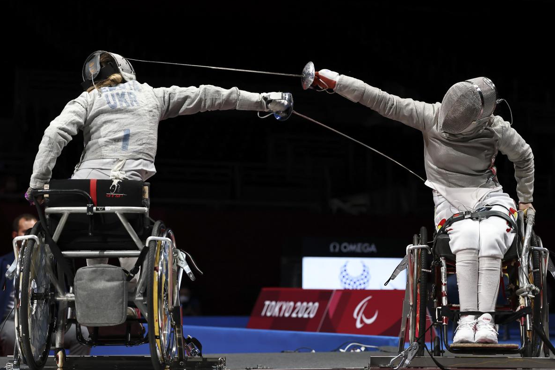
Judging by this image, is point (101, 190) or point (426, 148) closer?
point (101, 190)

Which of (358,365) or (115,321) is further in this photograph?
(358,365)

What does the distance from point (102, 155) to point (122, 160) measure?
9cm

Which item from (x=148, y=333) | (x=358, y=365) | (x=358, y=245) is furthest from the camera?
(x=358, y=245)

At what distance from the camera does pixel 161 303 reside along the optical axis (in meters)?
4.24

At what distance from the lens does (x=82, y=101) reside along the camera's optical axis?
493cm

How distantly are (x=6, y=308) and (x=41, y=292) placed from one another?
2865mm

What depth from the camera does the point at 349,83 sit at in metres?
5.33

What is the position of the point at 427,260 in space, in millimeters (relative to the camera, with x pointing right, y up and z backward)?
(535, -269, -4867)

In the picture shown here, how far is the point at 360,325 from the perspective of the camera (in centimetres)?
906

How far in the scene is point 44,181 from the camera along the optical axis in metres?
4.64

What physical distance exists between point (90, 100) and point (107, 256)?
747 mm

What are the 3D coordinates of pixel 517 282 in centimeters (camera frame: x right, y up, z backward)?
(90, -37, -511)

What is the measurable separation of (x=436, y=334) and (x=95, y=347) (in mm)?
3578

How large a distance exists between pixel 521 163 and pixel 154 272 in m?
1.99

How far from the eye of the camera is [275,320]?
1031 centimetres

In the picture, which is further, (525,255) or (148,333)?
(525,255)

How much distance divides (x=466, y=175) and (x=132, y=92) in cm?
135

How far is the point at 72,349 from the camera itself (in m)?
6.35

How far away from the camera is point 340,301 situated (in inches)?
368

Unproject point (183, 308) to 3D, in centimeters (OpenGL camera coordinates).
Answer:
(-92, -122, -1340)

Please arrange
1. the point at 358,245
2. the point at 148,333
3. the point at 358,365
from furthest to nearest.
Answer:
the point at 358,245 > the point at 358,365 > the point at 148,333

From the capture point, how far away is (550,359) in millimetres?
4434
